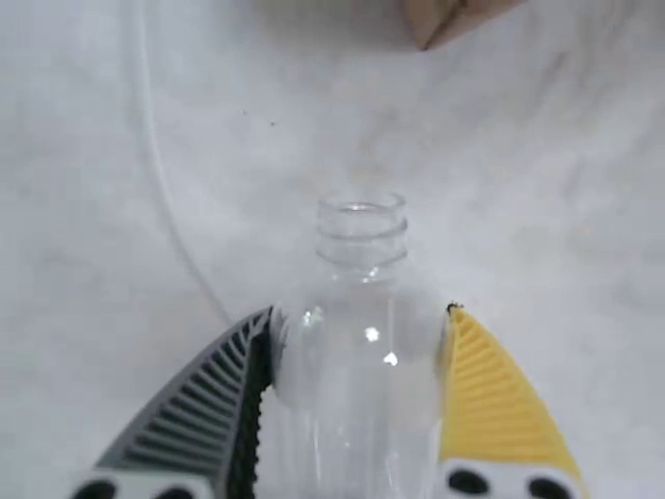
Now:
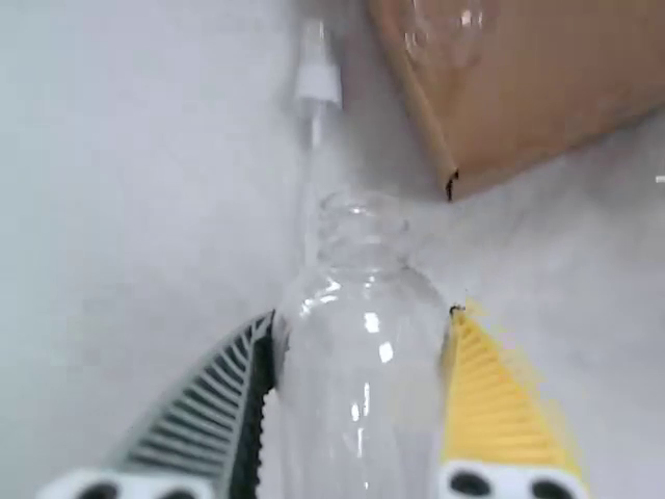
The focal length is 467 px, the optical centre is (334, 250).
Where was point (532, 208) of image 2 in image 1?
[548, 55]
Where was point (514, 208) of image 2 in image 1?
[518, 57]
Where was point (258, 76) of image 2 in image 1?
out of view
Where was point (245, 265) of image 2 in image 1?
[60, 199]
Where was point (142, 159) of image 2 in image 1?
out of view
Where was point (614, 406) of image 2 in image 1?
[649, 355]
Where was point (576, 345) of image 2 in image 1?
[603, 278]
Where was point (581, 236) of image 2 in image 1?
[627, 101]
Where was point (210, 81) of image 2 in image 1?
out of view
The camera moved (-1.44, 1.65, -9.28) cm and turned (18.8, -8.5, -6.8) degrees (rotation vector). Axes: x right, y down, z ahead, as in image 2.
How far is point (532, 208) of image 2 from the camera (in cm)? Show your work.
Same point in image 1: (548, 55)
Lens distortion: small
Without the rotation = (548, 55) rotated by (-18.8, 8.5, 6.8) degrees = (633, 240)
Disparity in x = 633 - 532 = 101 px
Pixels from centre = 633 - 334 = 299 px
Depth = (focal length * move right - pixels from centre * move ahead) / disparity = (467 * (-1.44) - 299 * (-9.28)) / 101 = (-672.48 - (-2774.72)) / 101 = 2102.24 / 101 = 20.8 cm
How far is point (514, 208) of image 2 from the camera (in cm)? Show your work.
Same point in image 1: (518, 57)
Lens distortion: small
Without the rotation = (518, 57) rotated by (-18.8, 8.5, 6.8) degrees = (600, 239)
Disparity in x = 600 - 514 = 86 px
Pixels from centre = 600 - 334 = 266 px
Depth = (focal length * move right - pixels from centre * move ahead) / disparity = (467 * (-1.44) - 266 * (-9.28)) / 86 = (-672.48 - (-2468.48)) / 86 = 1796 / 86 = 20.9 cm
